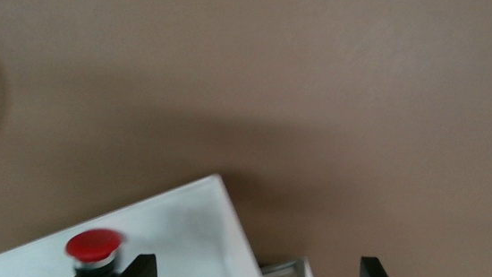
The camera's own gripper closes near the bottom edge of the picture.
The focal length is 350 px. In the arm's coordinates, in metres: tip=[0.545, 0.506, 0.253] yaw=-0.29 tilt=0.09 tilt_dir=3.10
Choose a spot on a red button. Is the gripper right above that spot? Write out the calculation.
Red button: pixel (95, 245)
Spot straight below the gripper: (291, 159)
Error right in the image ≈ -0.149 m
Error up in the image ≈ -0.039 m
Image right, in the arm's axes = (cos(yaw), sin(yaw)) = (cos(-0.29), sin(-0.29)) = (0.958, -0.286)
Image up, in the arm's axes = (-sin(yaw), cos(yaw)) = (0.286, 0.958)
Move = error right × image right + error up × image up = -0.149 × (0.958, -0.286) + (-0.039) × (0.286, 0.958) = (-0.154, 0.005) m
Target = tip + move = (0.545, 0.506) + (-0.154, 0.005) = (0.391, 0.511) m
Distance to move = √((-0.154)² + 0.005²) = 0.154 m
Lined up (within 0.02 m)? 0.154 ≥ 0.02, so no
